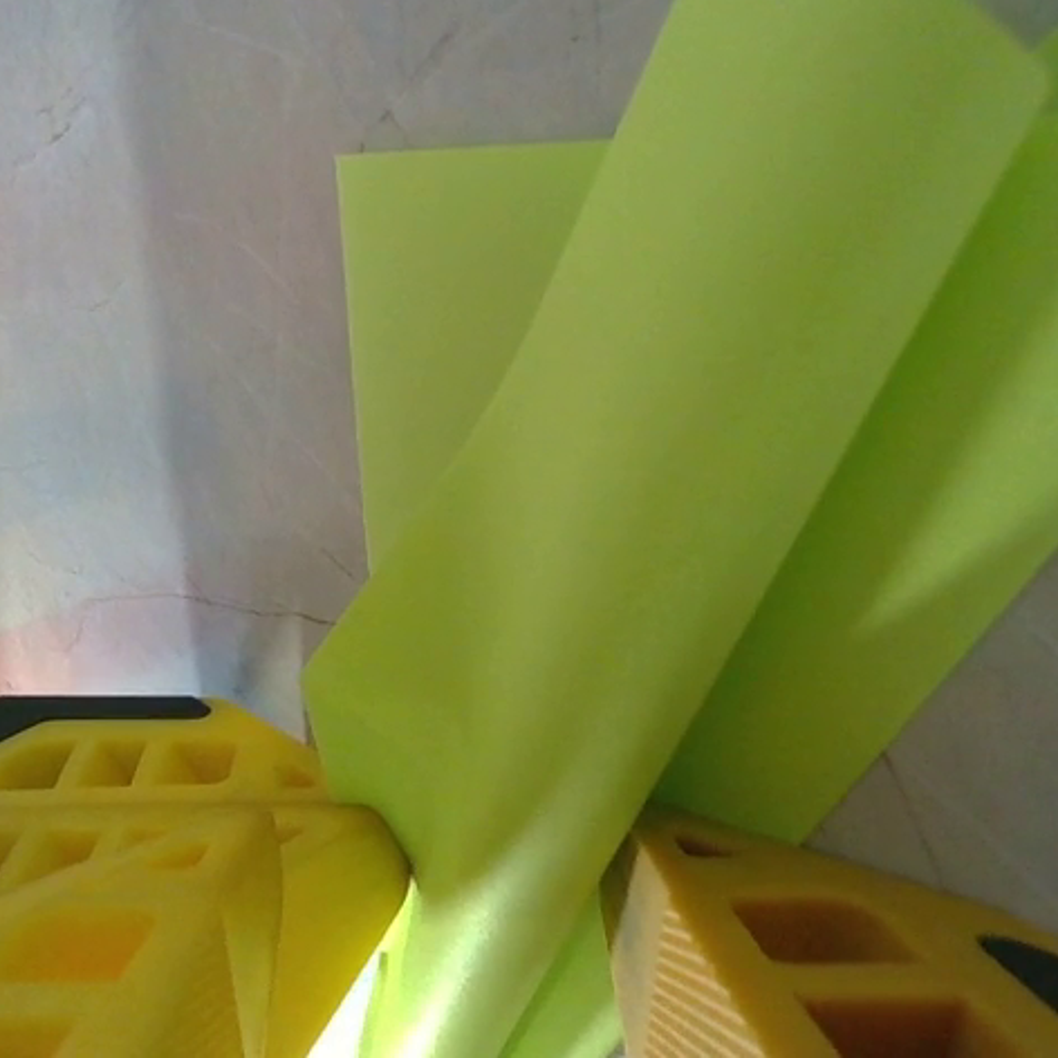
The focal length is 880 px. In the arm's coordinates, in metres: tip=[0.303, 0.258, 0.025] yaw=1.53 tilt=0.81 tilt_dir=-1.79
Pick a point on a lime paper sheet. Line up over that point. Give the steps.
Lime paper sheet: pixel (810, 149)
Where the gripper would land: (461, 840)
Offset right in the picture: about 0.029 m
Offset up in the picture: about 0.067 m
Picture right, in the arm's axes = (cos(yaw), sin(yaw)) = (cos(1.53), sin(1.53)) = (0.041, 0.999)
Picture up, in the arm's axes = (-sin(yaw), cos(yaw)) = (-0.999, 0.041)
Move = offset right * picture right + offset up * picture up = 0.029 * (0.041, 0.999) + 0.067 * (-0.999, 0.041) = (-0.066, 0.032) m
Target = tip + move = (0.303, 0.258) + (-0.066, 0.032) = (0.237, 0.290) m
Distance to move = sqrt((-0.066)^2 + 0.032^2) = 0.073 m
Lined up before the move (within 0.02 m)? 0.073 >= 0.02, so no
